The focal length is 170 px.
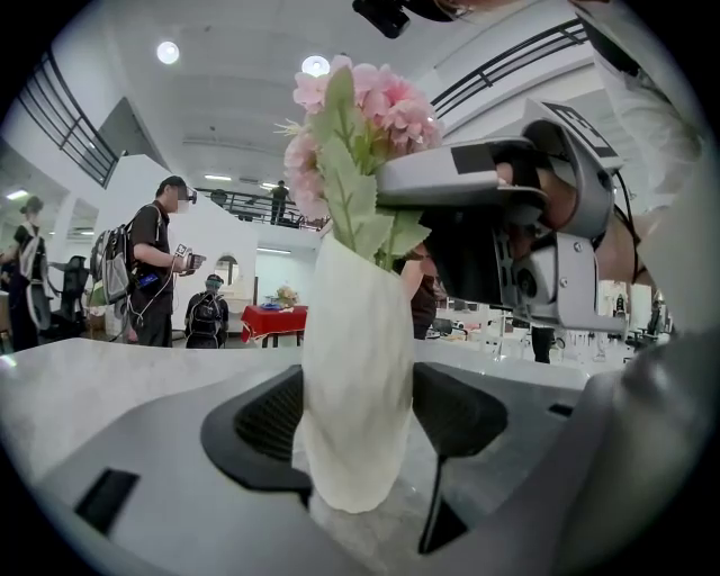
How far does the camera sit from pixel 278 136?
410.4 cm

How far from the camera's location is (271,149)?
451.9 centimetres

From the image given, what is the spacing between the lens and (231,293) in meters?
2.495

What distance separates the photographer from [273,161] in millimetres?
5075

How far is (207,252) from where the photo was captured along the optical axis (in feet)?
7.600

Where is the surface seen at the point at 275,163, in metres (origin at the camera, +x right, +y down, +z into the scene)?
(-3.095, -4.592, 5.197)

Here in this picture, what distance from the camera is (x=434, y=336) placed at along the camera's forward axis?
2.015 m

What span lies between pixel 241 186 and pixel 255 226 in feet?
12.175

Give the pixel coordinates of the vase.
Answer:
[356, 336]

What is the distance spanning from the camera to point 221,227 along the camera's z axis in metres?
2.479

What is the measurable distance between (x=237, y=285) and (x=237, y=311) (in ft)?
1.684

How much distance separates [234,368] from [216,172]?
27.498 feet

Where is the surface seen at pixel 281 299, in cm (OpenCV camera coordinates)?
(-74.5, 14.2, 158.6)

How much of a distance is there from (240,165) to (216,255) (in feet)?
16.917

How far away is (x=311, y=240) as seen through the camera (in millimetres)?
4916
